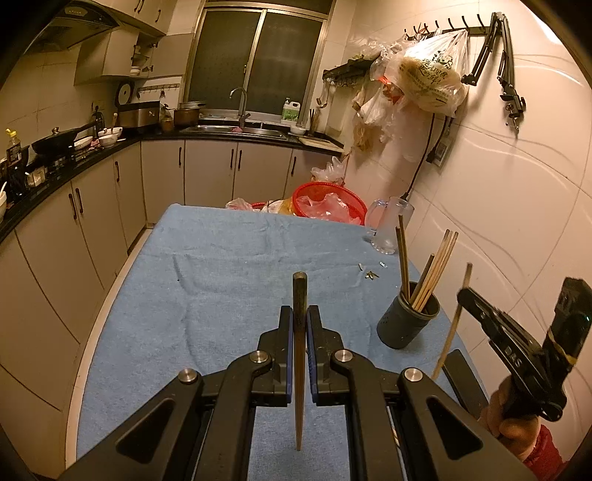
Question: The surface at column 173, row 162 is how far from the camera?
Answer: The distance from the camera to the surface at column 173, row 162 comes out to 130.2 cm.

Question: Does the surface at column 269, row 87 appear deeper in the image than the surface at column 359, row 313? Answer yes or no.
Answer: Yes.

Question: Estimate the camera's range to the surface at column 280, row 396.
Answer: The image puts the surface at column 280, row 396 at a depth of 6.5 cm.

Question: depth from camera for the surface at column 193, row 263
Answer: Judging by eye, the surface at column 193, row 263 is 42.0 cm from the camera.

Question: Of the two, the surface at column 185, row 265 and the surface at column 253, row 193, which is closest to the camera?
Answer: Out of the surface at column 185, row 265 and the surface at column 253, row 193, closest to the camera is the surface at column 185, row 265.

